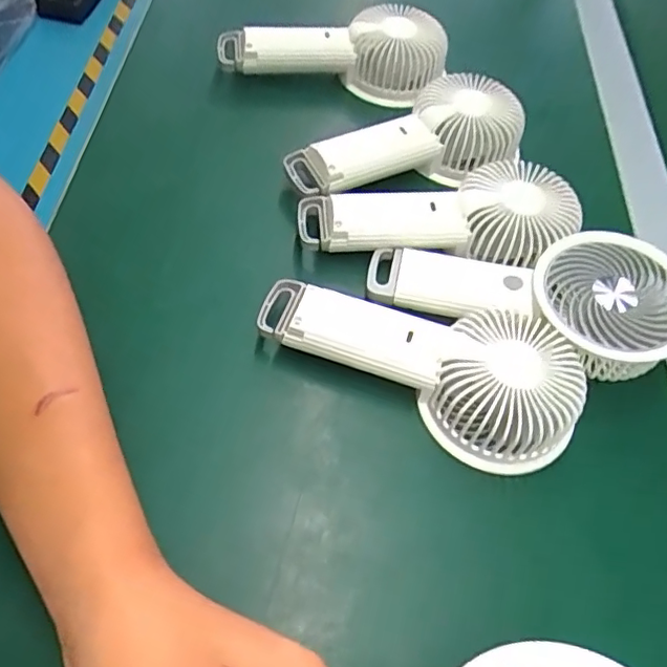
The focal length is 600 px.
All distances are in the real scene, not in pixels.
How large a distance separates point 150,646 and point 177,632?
0.42 inches

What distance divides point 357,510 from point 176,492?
0.093 meters

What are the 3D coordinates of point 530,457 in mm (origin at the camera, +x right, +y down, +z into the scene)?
(105, 66, 319)

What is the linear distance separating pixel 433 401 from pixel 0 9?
5.017 ft

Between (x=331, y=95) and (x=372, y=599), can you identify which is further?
(x=331, y=95)

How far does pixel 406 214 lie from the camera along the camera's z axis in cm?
38.2

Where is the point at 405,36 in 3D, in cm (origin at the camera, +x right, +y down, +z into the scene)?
(5.7, -23.7, 47.6)

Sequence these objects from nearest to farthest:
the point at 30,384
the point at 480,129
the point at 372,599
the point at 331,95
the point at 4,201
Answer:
the point at 30,384, the point at 372,599, the point at 4,201, the point at 480,129, the point at 331,95

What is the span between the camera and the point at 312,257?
38.6cm

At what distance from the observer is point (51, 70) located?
1551 millimetres

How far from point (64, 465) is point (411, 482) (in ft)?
0.552

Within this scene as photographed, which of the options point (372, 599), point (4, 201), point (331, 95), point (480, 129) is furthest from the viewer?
point (331, 95)

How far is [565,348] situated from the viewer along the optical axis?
0.325 metres

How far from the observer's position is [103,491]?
24.4cm

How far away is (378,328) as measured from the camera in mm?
330

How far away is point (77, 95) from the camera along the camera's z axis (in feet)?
4.793

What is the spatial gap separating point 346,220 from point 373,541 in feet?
0.627

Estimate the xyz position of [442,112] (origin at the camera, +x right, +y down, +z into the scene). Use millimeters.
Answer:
(78, -159, 429)

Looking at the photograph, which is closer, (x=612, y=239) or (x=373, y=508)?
(x=373, y=508)

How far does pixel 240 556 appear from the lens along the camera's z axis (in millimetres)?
286

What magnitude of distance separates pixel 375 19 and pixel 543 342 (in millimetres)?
316

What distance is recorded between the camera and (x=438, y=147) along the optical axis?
0.423 m

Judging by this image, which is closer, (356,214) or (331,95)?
(356,214)
